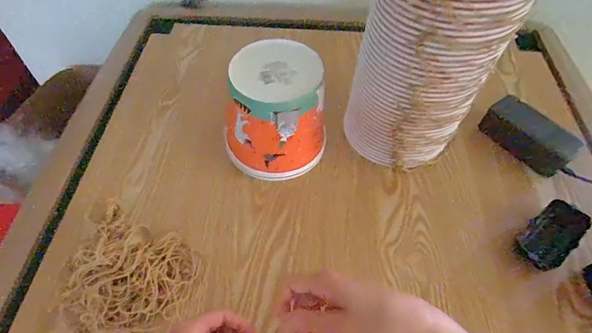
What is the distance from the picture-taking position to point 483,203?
568mm

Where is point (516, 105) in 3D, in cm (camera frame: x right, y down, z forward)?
(34.1, -9.5, 61.0)

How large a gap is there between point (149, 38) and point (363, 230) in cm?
58.2

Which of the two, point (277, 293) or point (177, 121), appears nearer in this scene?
point (277, 293)

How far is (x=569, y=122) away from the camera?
0.66 meters

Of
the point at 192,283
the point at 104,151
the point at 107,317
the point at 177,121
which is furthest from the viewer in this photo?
the point at 177,121

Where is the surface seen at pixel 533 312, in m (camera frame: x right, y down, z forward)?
(0.288, 0.179, 0.475)

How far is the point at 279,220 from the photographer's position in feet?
1.70

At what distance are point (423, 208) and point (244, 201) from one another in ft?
0.85

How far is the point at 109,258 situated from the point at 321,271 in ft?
0.88

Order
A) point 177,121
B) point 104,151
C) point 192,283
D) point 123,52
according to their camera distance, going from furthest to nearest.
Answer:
point 123,52 > point 177,121 > point 104,151 > point 192,283

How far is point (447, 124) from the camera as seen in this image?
522mm

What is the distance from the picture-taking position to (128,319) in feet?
1.33

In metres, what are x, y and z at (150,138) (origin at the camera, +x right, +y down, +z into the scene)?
(-0.244, -0.046, 0.584)

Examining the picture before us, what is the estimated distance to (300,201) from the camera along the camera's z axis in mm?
543

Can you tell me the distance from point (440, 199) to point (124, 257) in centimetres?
44.4

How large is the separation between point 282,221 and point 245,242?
0.06m

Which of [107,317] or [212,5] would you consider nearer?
[107,317]

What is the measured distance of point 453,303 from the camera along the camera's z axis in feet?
1.54

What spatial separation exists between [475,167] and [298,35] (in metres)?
0.44

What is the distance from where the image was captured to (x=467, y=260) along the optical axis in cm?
50.3

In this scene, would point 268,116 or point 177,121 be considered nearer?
point 268,116

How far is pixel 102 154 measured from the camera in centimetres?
55.2
